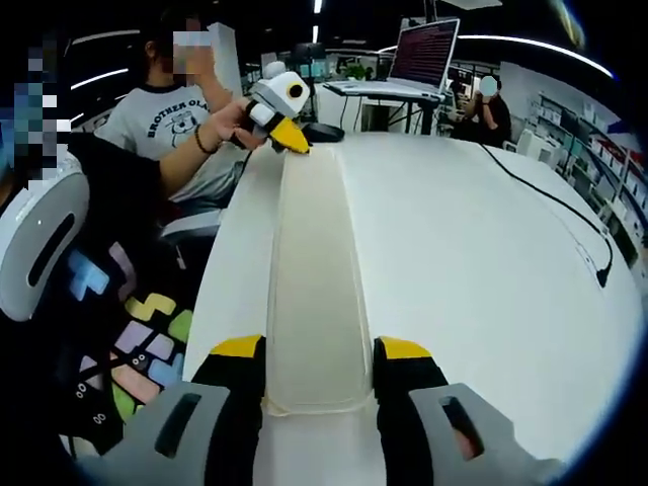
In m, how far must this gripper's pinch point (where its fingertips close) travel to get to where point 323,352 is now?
0.032

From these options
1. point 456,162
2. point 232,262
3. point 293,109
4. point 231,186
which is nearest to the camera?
point 232,262

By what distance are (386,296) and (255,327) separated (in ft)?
0.335

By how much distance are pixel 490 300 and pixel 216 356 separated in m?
0.210

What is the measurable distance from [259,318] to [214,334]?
0.039m

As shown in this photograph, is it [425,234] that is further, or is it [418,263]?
[425,234]

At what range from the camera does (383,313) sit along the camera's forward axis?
0.486ft

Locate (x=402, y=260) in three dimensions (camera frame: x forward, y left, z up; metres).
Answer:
(0.183, -0.073, -0.016)

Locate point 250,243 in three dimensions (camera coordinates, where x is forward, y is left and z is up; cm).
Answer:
(20.7, 7.1, 0.0)

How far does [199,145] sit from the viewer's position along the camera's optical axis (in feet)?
1.002

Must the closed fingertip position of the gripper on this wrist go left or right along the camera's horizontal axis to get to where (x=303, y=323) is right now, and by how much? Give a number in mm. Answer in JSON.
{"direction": "left", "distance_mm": 21}

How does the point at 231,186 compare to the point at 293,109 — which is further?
the point at 231,186

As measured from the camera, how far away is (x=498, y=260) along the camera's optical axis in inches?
6.77

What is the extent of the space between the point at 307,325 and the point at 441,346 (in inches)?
3.96

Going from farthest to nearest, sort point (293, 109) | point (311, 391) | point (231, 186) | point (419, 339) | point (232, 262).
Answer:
point (231, 186)
point (293, 109)
point (232, 262)
point (419, 339)
point (311, 391)

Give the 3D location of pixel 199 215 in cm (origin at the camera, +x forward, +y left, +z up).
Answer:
(38.6, 24.9, 5.7)

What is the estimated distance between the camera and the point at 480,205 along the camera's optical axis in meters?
0.245

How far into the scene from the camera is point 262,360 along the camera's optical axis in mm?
90

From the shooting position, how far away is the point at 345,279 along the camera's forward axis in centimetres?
12.3

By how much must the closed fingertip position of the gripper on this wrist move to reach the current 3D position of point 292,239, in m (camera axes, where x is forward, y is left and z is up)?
(0.016, 0.031, 0.058)

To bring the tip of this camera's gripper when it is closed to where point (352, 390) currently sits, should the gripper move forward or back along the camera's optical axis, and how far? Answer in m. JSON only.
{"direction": "back", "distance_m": 0.043}

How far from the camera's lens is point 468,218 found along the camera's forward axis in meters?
0.223

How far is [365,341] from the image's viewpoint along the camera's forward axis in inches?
3.98

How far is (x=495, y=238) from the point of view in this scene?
0.641 ft

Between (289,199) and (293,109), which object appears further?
(293,109)

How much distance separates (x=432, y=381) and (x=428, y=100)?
53.9 centimetres

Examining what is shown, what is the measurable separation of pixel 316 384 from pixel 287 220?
0.366 ft
